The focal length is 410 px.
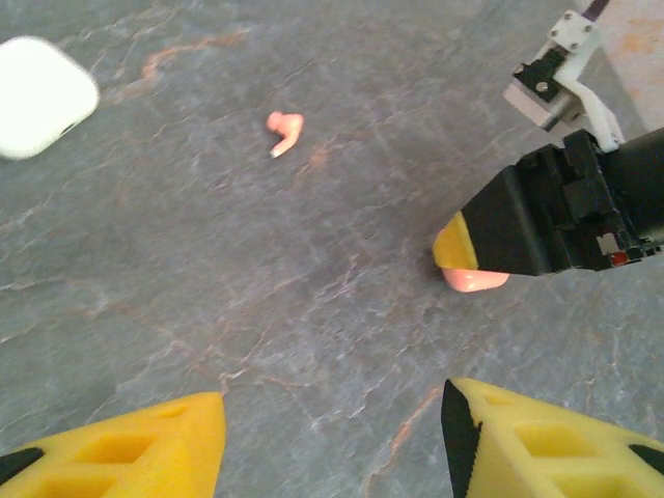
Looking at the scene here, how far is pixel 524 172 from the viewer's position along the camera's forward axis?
0.217 meters

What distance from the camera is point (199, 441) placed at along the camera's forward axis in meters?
0.076

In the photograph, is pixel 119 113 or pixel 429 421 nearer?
pixel 119 113

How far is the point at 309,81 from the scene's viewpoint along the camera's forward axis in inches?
11.59

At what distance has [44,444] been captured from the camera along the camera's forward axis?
0.064m

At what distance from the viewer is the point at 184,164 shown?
227 millimetres

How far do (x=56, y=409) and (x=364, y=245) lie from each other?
0.597 ft

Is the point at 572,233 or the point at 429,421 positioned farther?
the point at 429,421

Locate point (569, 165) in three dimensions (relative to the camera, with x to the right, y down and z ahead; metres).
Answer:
(0.122, -0.042, 0.203)

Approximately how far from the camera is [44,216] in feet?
0.611

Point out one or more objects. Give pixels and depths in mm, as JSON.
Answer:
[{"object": "pink earbud", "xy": [284, 130], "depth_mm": 258}, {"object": "white charging case", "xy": [36, 93], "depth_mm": 184}]

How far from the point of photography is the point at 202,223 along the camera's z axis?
221 millimetres

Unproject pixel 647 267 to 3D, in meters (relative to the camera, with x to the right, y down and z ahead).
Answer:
(0.346, 0.018, 0.435)

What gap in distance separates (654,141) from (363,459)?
215 millimetres

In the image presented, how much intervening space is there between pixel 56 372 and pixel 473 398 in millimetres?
170

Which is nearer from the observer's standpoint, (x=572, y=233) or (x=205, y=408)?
(x=205, y=408)

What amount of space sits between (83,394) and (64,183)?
9.9cm

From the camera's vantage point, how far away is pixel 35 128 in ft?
0.598
